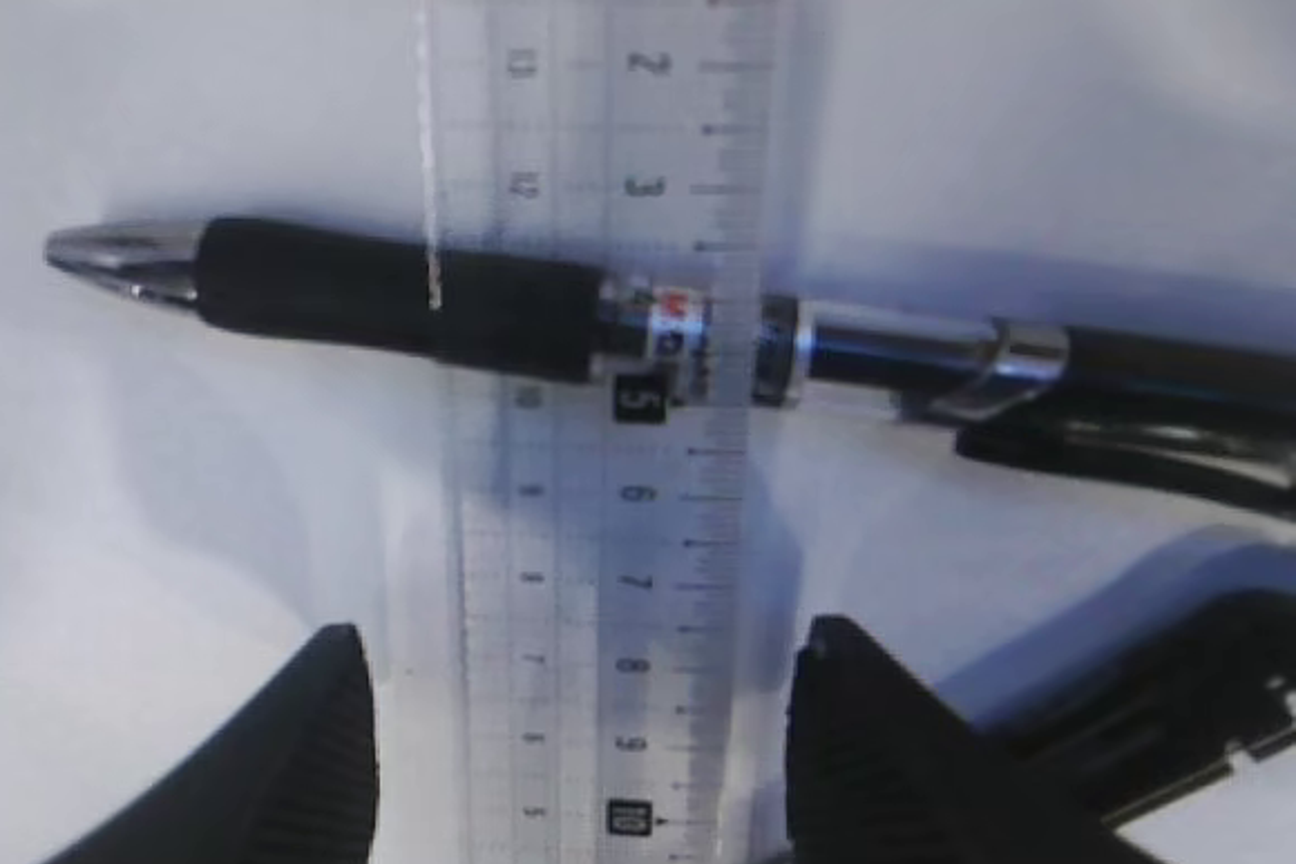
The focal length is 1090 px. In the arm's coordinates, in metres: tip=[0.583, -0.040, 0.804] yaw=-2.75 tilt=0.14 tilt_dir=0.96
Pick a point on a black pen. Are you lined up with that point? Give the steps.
Black pen: at (1084, 402)
Where the gripper would land: (576, 639)
Offset right in the picture ≈ 0.047 m
Offset up in the picture ≈ 0.033 m
Picture right, in the arm's axes = (cos(yaw), sin(yaw)) = (cos(-2.75), sin(-2.75)) = (-0.924, -0.382)
Picture up, in the arm's axes = (-sin(yaw), cos(yaw)) = (0.382, -0.924)
Move = offset right · picture right + offset up · picture up = 0.047 · (-0.924, -0.382) + 0.033 · (0.382, -0.924) = (-0.031, -0.048) m
New position = tip + move = (0.583, -0.040) + (-0.031, -0.048) = (0.552, -0.088) m
Length of the move = √((-0.031)² + (-0.048)²) = 0.057 m
Lined up (within 0.02 m)? 0.057 ≥ 0.02, so no
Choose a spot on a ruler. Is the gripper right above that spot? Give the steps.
Ruler: at (597, 61)
Where the gripper would land: (576, 639)
Offset right in the picture ≈ 0.000 m
Offset up in the picture ≈ 0.061 m
Picture right, in the arm's axes = (cos(yaw), sin(yaw)) = (cos(-2.75), sin(-2.75)) = (-0.924, -0.382)
Picture up, in the arm's axes = (-sin(yaw), cos(yaw)) = (0.382, -0.924)
Move = offset right · picture right + offset up · picture up = 0.000 · (-0.924, -0.382) + 0.061 · (0.382, -0.924) = (0.023, -0.056) m
New position = tip + move = (0.583, -0.040) + (0.023, -0.056) = (0.606, -0.096) m
Length of the move = √(0.023² + (-0.056)²) = 0.061 m
Lined up (within 0.02 m)? 0.061 ≥ 0.02, so no
